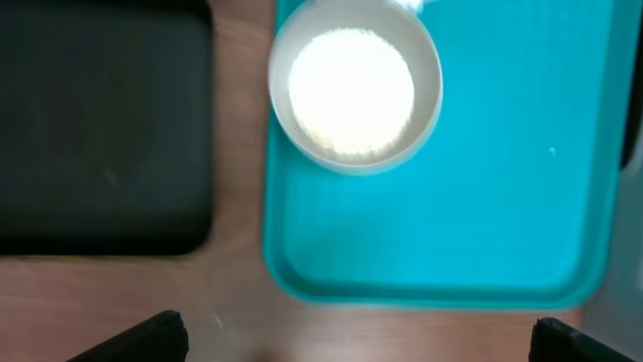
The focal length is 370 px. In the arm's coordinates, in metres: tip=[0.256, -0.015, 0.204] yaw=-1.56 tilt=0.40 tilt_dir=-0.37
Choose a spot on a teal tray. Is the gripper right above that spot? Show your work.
Teal tray: pixel (472, 230)
Where the gripper would land: (319, 221)
Error right in the image ≈ 0.134 m
Error up in the image ≈ -0.009 m
Image right, in the arm's axes = (cos(yaw), sin(yaw)) = (cos(-1.56), sin(-1.56)) = (0.011, -1.000)
Image up, in the arm's axes = (-sin(yaw), cos(yaw)) = (1.000, 0.011)
Move = error right × image right + error up × image up = 0.134 × (0.011, -1.000) + (-0.009) × (1.000, 0.011) = (-0.008, -0.134) m
Target = tip + move = (0.256, -0.015) + (-0.008, -0.134) = (0.248, -0.149) m
Distance to move = √((-0.008)² + (-0.134)²) = 0.134 m
Lined up (within 0.02 m)? 0.134 ≥ 0.02, so no
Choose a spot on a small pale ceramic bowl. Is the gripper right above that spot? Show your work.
Small pale ceramic bowl: pixel (376, 16)
Where the gripper would land: (319, 221)
Error right in the image ≈ 0.040 m
Error up in the image ≈ 0.154 m
Image right, in the arm's axes = (cos(yaw), sin(yaw)) = (cos(-1.56), sin(-1.56)) = (0.011, -1.000)
Image up, in the arm's axes = (-sin(yaw), cos(yaw)) = (1.000, 0.011)
Move = error right × image right + error up × image up = 0.040 × (0.011, -1.000) + 0.154 × (1.000, 0.011) = (0.154, -0.038) m
Target = tip + move = (0.256, -0.015) + (0.154, -0.038) = (0.410, -0.053) m
Distance to move = √(0.154² + (-0.038)²) = 0.159 m
Lined up (within 0.02 m)? 0.159 ≥ 0.02, so no
